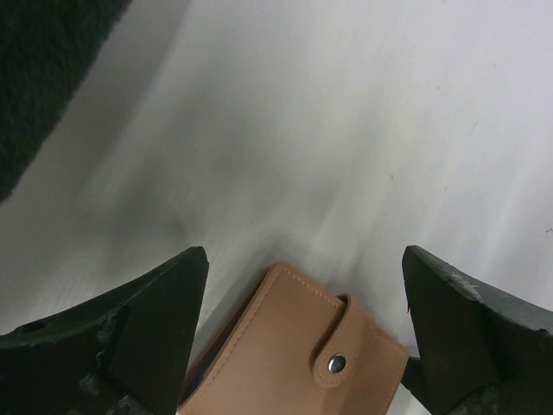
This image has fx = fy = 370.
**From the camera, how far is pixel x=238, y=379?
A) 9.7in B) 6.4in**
B) 6.4in

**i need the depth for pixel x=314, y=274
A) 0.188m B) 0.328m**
A) 0.188m

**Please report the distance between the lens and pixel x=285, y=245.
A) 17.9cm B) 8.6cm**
A) 17.9cm

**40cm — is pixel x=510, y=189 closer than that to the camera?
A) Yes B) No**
A) Yes

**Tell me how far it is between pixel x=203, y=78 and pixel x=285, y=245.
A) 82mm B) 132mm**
A) 82mm

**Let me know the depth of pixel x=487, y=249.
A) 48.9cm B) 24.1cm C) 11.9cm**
B) 24.1cm

